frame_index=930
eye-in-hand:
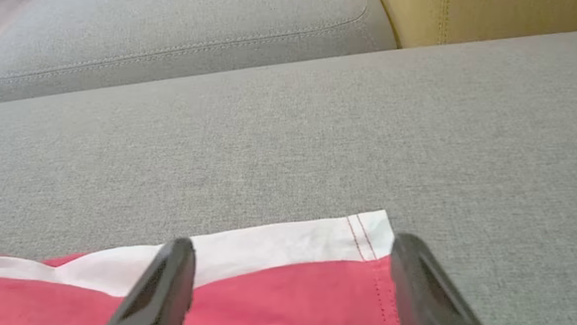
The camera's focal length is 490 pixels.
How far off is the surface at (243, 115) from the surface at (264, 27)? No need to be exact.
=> 11 inches
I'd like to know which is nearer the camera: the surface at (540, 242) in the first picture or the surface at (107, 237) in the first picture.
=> The surface at (540, 242) in the first picture
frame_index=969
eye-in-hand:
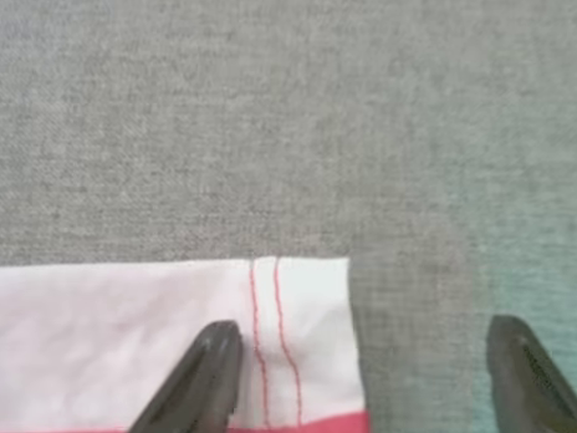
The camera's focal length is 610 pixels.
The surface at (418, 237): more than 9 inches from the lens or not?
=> No
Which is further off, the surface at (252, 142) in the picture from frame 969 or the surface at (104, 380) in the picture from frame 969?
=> The surface at (252, 142) in the picture from frame 969
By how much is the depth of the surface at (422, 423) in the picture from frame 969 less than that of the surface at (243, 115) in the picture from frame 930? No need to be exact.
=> 10 inches
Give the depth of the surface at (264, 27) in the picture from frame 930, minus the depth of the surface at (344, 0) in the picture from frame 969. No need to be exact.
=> 18 inches
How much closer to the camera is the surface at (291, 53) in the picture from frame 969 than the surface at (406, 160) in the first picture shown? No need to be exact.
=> 5 inches
